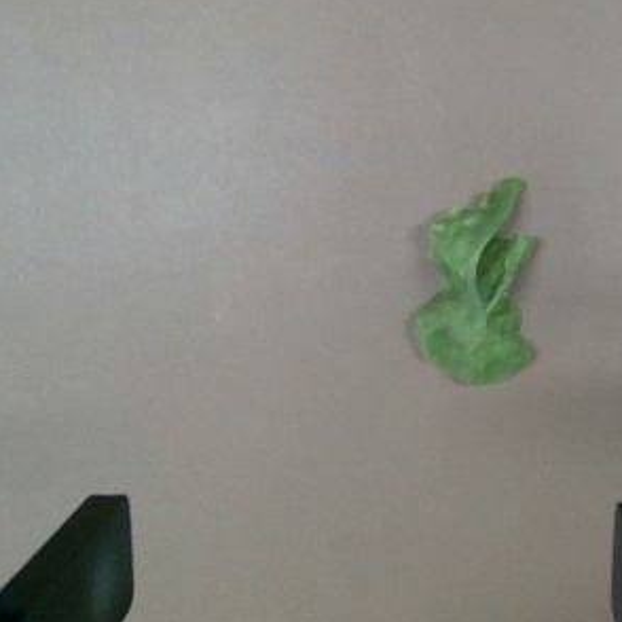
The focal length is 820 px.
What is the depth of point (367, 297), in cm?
52.2
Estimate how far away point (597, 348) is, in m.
0.523
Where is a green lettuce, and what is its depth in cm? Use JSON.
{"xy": [468, 328], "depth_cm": 48.5}
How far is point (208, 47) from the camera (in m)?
0.517
